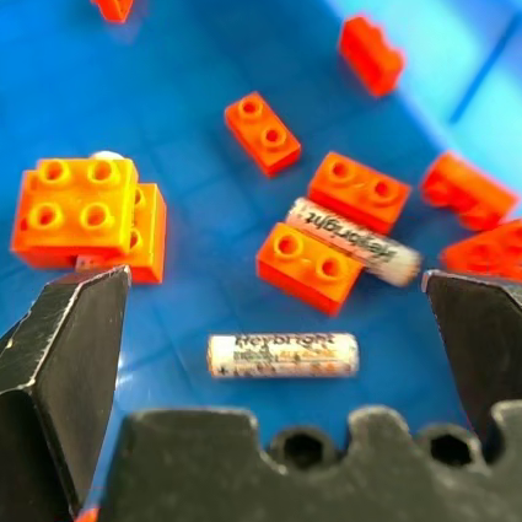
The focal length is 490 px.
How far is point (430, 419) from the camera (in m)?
0.15
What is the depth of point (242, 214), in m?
0.18
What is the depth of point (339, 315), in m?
0.17
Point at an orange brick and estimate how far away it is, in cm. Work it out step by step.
Pixel: (295, 263)
Edges: (263, 246), (349, 291)
Apparent size = sqrt((349 - 263)^2 + (291 - 246)^2) = 97 px
True size: about 3.2 cm
Distance = focal length * true size / apparent size = 490 * 3.2 / 97 = 16.2 cm
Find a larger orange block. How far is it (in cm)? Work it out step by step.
Pixel: (361, 193)
Edges: (316, 173), (399, 212)
Apparent size = sqrt((399 - 316)^2 + (212 - 173)^2) = 92 px
True size: about 3.2 cm
Distance = focal length * true size / apparent size = 490 * 3.2 / 92 = 17.0 cm
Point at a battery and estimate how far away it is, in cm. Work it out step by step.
Pixel: (312, 353)
Edges: (208, 356), (357, 354)
Apparent size = sqrt((357 - 208)^2 + (356 - 354)^2) = 149 px
True size: about 4.9 cm
Distance = focal length * true size / apparent size = 490 * 4.9 / 149 = 16.1 cm
